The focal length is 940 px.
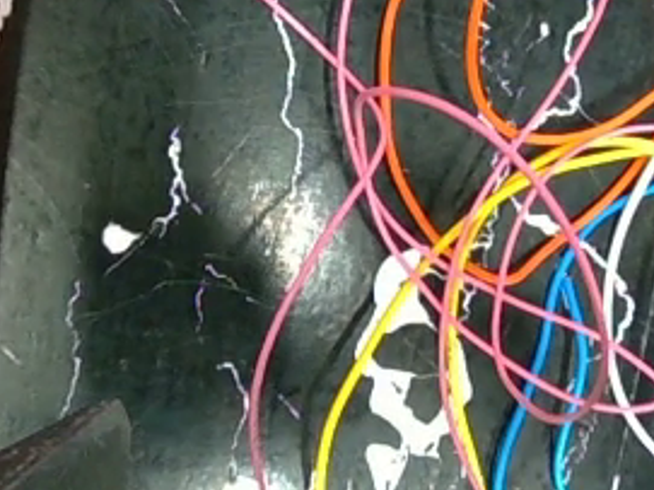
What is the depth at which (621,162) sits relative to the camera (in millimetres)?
196

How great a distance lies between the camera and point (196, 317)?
185mm

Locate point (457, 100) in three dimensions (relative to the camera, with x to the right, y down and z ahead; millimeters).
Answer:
(26, -29, 189)

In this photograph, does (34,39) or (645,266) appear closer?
(34,39)

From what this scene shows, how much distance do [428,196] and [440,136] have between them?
12 mm

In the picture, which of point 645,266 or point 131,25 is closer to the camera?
point 131,25

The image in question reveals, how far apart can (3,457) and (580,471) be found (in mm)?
128

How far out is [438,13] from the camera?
0.187 metres

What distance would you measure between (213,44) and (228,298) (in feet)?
0.157

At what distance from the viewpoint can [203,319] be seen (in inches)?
7.31

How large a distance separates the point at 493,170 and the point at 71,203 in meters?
0.081

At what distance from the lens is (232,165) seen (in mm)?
184

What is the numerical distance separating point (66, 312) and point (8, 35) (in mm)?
51

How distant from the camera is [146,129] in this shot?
7.10 inches

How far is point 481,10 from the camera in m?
0.188

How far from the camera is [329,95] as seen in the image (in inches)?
7.27

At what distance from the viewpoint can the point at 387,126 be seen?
18.6 centimetres

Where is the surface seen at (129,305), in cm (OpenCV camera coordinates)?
(-3.7, 1.2, 18.3)

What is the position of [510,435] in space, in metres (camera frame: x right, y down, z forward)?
(0.039, 0.040, 0.195)
